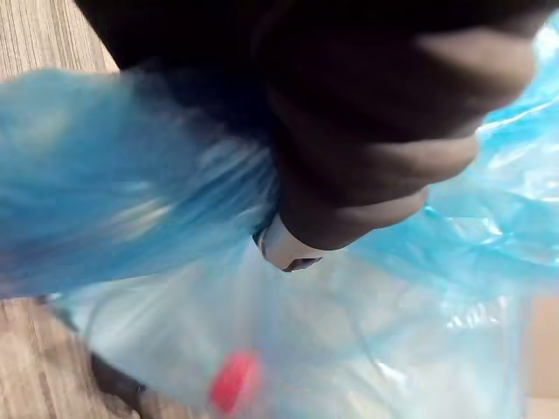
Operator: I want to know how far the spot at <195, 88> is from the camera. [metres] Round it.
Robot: 0.07
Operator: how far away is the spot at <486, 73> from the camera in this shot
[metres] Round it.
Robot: 0.04
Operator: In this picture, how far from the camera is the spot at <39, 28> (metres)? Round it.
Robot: 0.51
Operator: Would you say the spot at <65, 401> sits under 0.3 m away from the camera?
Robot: No
